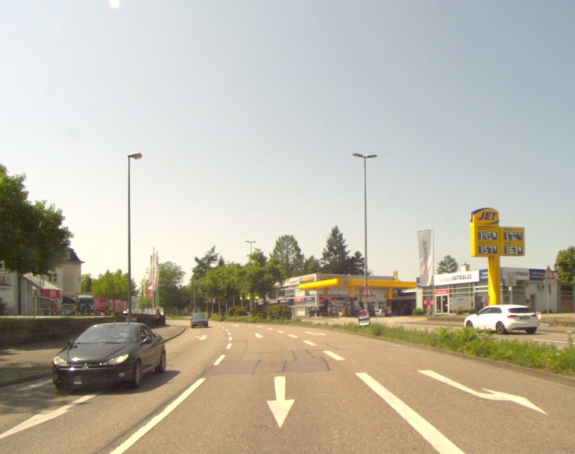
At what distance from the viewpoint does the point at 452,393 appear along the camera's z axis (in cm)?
840

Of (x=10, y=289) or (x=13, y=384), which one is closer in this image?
(x=13, y=384)

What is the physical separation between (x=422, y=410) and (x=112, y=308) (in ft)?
96.5

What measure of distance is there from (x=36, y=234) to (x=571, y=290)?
6619 centimetres

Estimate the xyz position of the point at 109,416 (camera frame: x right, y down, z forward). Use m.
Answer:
(-2.97, 3.18, 7.61)

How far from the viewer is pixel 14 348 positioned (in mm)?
20106

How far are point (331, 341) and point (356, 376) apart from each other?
1155 centimetres

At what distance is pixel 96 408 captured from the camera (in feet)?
26.9

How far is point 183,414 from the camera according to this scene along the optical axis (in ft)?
24.4

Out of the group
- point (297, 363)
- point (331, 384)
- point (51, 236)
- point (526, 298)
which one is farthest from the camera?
point (526, 298)

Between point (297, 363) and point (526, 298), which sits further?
point (526, 298)

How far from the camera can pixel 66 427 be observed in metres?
6.92

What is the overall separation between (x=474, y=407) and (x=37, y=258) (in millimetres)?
21549

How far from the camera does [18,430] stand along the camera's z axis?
6791mm

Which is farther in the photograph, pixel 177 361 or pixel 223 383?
pixel 177 361

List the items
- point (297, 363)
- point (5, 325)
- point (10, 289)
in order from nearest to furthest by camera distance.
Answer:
point (297, 363) < point (5, 325) < point (10, 289)

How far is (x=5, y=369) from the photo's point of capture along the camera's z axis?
1364cm

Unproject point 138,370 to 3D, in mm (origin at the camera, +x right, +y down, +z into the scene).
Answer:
(-3142, 3051, 9764)

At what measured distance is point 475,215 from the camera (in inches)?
1351

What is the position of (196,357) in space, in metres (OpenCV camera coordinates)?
(-3.31, 4.81, 16.99)

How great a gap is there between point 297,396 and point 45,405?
4830 millimetres

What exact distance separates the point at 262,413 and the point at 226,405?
103 centimetres

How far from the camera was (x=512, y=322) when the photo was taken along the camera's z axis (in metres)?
21.0
